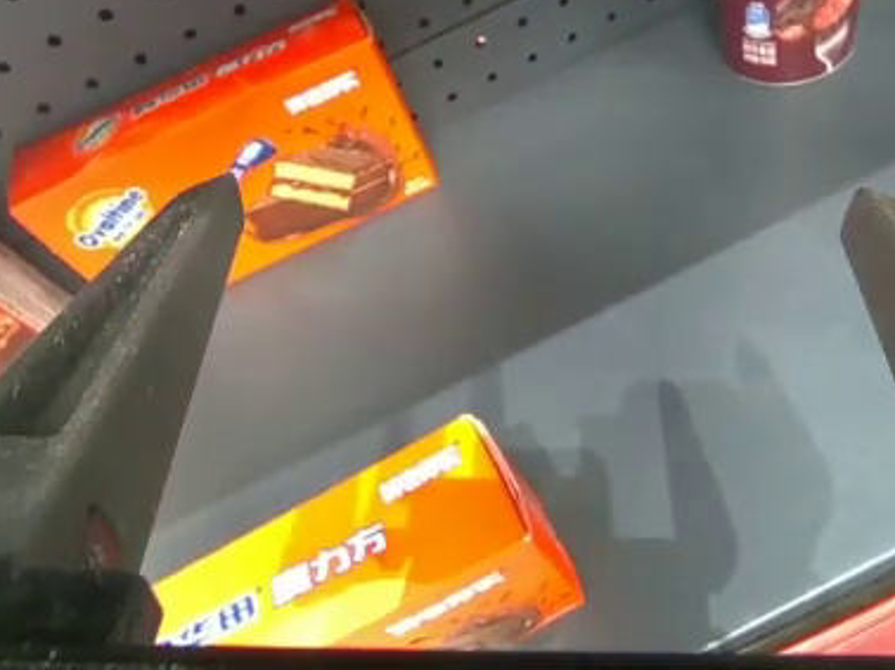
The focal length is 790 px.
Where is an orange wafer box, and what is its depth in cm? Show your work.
Location: (282, 114)
Edges: (54, 249), (397, 89)
Size in pixels = √((397 - 54)² + (249 - 89)²) = 378 px
Actual size ≈ 18.0 cm
Depth = focal length · actual size / size in pixels = 790 · 18.0 / 378 = 37.6 cm
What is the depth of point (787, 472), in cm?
29.2
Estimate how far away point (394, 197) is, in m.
0.422
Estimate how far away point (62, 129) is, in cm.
36.9
